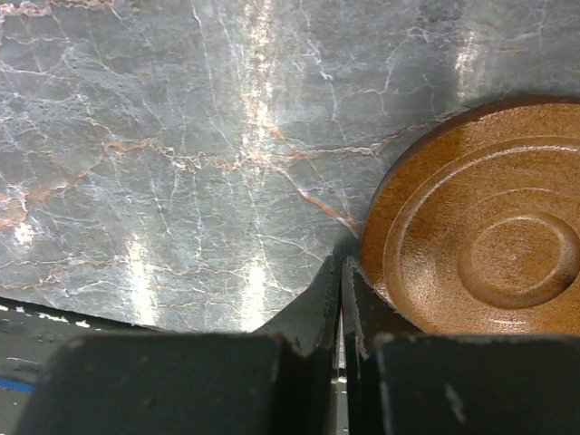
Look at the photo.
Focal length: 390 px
does the ringed brown coaster near <540, 230> fall within 20cm of gripper tips
Yes.

